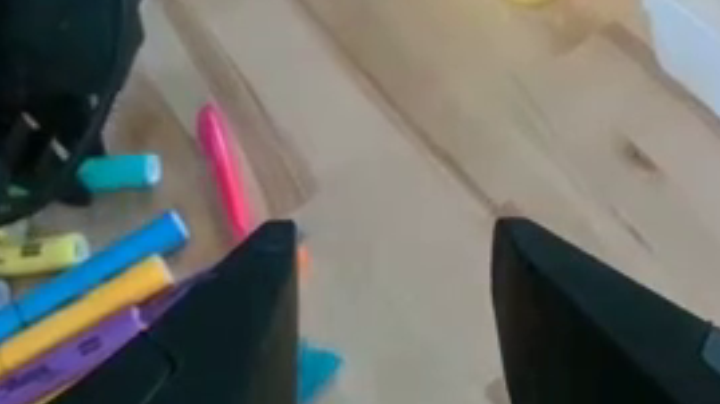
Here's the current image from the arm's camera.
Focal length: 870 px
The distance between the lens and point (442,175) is 442 mm.
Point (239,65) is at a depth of 501 mm.
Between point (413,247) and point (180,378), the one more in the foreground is point (180,378).
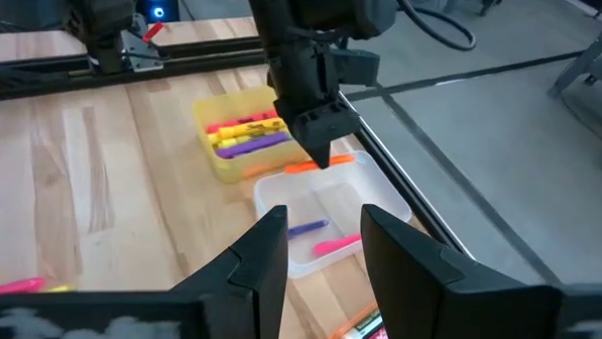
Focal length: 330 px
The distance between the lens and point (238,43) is 693 mm.
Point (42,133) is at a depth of 484 mm.
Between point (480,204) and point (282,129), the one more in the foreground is point (282,129).
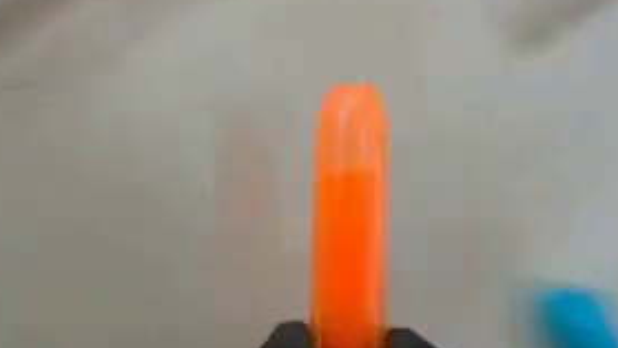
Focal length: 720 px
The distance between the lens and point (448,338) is 143 mm.
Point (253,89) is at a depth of 130 mm.
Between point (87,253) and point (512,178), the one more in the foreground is point (87,253).
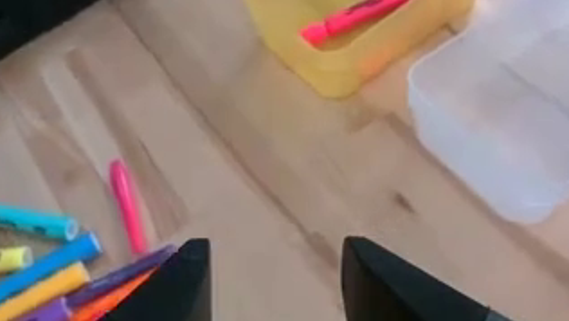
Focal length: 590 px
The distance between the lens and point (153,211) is 453 mm.
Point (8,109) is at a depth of 533 mm.
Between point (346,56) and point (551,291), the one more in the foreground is point (551,291).
